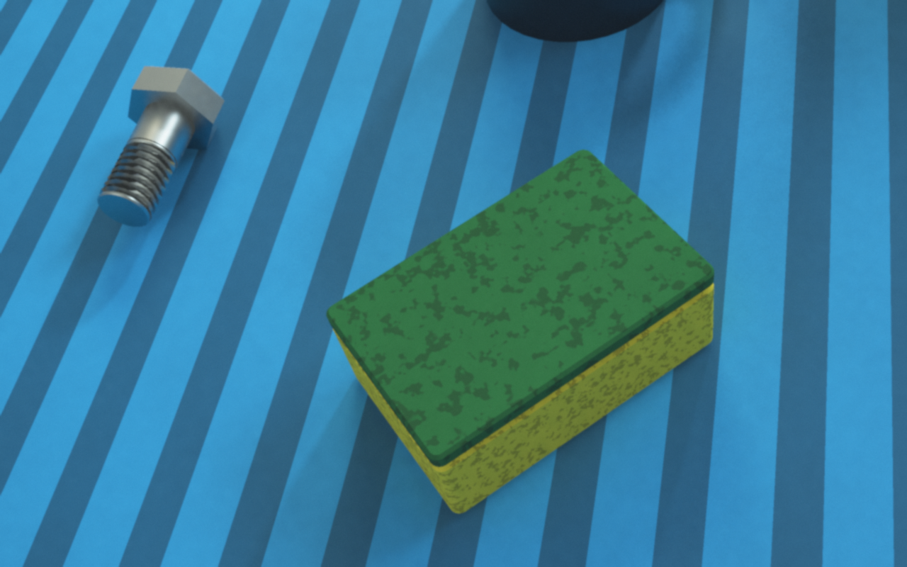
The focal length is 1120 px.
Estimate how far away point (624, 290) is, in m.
0.312
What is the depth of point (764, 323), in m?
0.341
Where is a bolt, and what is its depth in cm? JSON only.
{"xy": [159, 139], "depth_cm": 40.0}
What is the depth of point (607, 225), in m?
0.326
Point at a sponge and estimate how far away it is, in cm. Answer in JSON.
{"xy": [525, 326], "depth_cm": 31.1}
